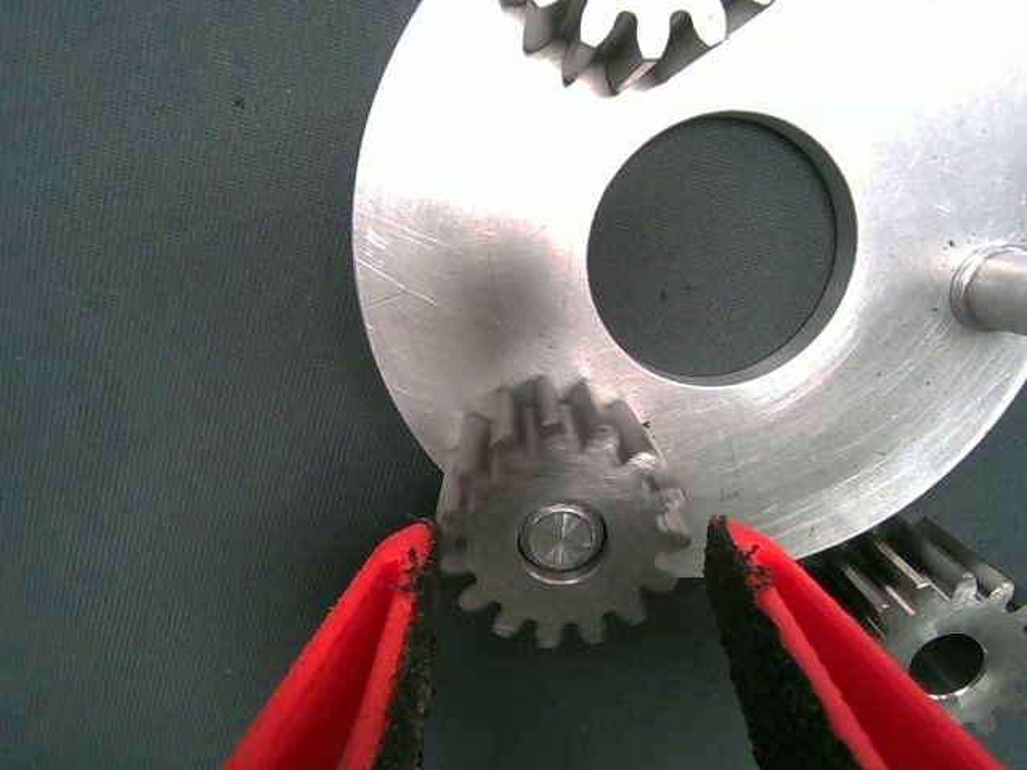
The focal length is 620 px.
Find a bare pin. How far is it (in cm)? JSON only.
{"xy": [995, 291], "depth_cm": 10.9}
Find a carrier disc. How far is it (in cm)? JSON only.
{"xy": [466, 291], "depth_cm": 11.5}
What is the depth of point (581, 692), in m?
0.150
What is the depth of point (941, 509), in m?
0.139
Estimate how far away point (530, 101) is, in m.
0.107
